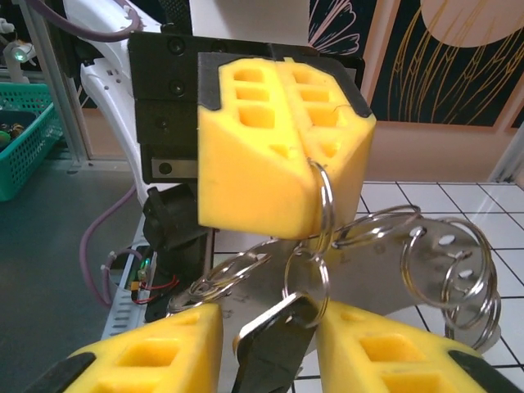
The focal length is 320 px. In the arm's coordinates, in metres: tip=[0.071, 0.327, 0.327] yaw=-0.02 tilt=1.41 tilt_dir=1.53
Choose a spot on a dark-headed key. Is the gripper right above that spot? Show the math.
Dark-headed key: at (270, 356)
Going straight down, the gripper lands at: (268, 319)
Gap right in the picture ≈ 0.001 m
Gap up in the picture ≈ -0.010 m
Picture right, in the arm's axes = (cos(yaw), sin(yaw)) = (cos(-0.02), sin(-0.02)) = (1.000, -0.020)
Picture up, in the arm's axes = (-sin(yaw), cos(yaw)) = (0.020, 1.000)
Move = gap right · picture right + gap up · picture up = 0.001 · (1.000, -0.020) + (-0.010) · (0.020, 1.000) = (0.001, -0.010) m
Goal = tip + move = (0.071, 0.327) + (0.001, -0.010) = (0.072, 0.317) m
Length of the move = √(0.001² + (-0.010)²) = 0.010 m
Lined up (within 0.02 m)? 0.010 < 0.02, so yes
